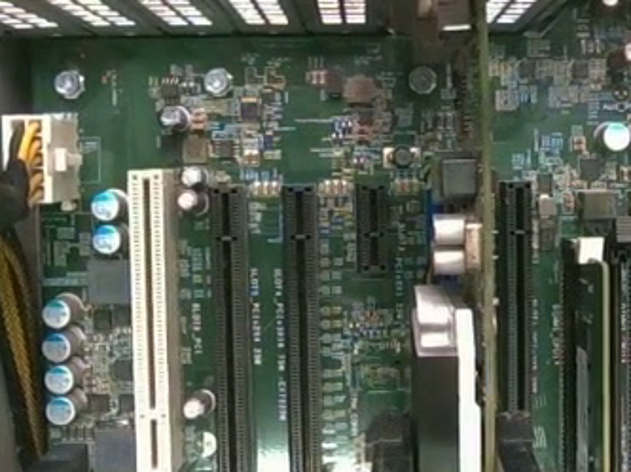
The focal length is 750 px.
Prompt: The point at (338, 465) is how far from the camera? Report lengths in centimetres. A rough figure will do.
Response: About 22 centimetres

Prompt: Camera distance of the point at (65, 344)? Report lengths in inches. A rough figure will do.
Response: About 9 inches

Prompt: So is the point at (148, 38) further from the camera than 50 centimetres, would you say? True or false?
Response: False

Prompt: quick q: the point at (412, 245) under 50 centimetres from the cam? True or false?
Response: True

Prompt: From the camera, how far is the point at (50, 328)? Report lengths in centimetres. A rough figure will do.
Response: About 22 centimetres

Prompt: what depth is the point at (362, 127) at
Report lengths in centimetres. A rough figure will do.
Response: About 22 centimetres

